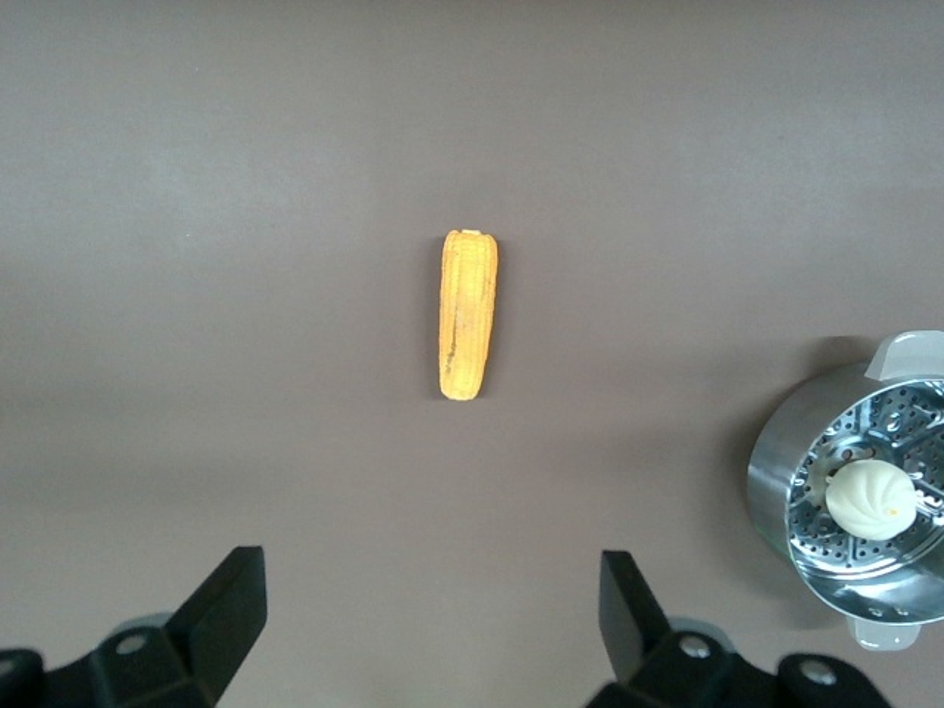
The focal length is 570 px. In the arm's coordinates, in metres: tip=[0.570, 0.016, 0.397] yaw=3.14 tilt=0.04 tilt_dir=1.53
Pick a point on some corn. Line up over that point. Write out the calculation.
Corn: pixel (469, 251)
Spot straight below the gripper: (460, 360)
Gap right in the picture: about 0.010 m
Gap up in the picture: about 0.098 m
Picture right, in the arm's axes = (cos(yaw), sin(yaw)) = (cos(3.14), sin(3.14)) = (-1.000, 0.002)
Picture up, in the arm's axes = (-sin(yaw), cos(yaw)) = (-0.002, -1.000)
Move = gap right * picture right + gap up * picture up = 0.010 * (-1.000, 0.002) + 0.098 * (-0.002, -1.000) = (-0.010, -0.098) m
New position = tip + move = (0.570, 0.016) + (-0.010, -0.098) = (0.560, -0.082) m
Length of the move = sqrt((-0.010)^2 + (-0.098)^2) = 0.099 m
Already lined up (within 0.02 m)? 0.099 >= 0.02, so no
